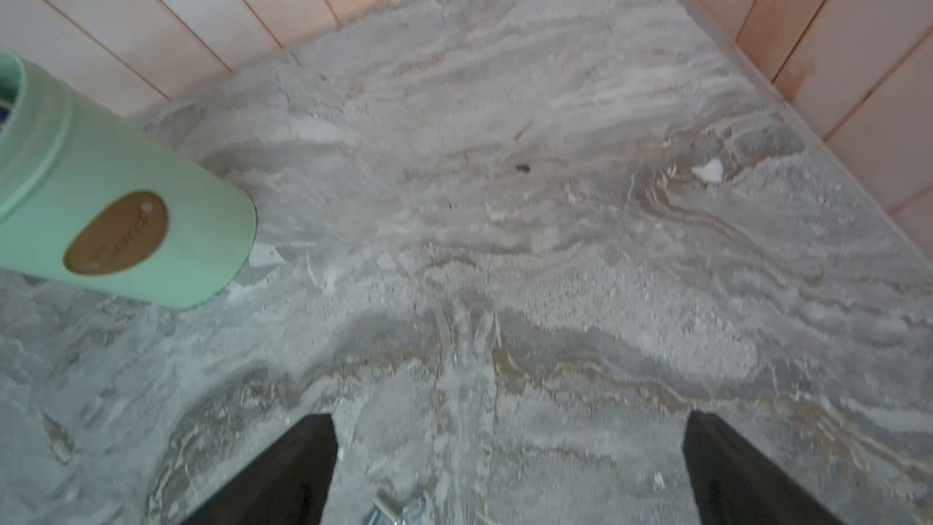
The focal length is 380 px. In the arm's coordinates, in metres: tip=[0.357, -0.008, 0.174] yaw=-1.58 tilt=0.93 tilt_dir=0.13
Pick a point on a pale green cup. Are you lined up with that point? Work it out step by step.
Pale green cup: at (67, 158)
Going straight down, the gripper lands at: (562, 424)
Error right in the picture ≈ -0.243 m
Error up in the picture ≈ 0.116 m
Picture right, in the arm's axes = (cos(yaw), sin(yaw)) = (cos(-1.58), sin(-1.58)) = (-0.009, -1.000)
Picture up, in the arm's axes = (-sin(yaw), cos(yaw)) = (1.000, -0.009)
Move = error right * picture right + error up * picture up = -0.243 * (-0.009, -1.000) + 0.116 * (1.000, -0.009) = (0.118, 0.242) m
Goal = tip + move = (0.357, -0.008) + (0.118, 0.242) = (0.475, 0.234) m
Length of the move = sqrt(0.118^2 + 0.242^2) = 0.269 m
Lined up (within 0.02 m)? 0.269 >= 0.02, so no
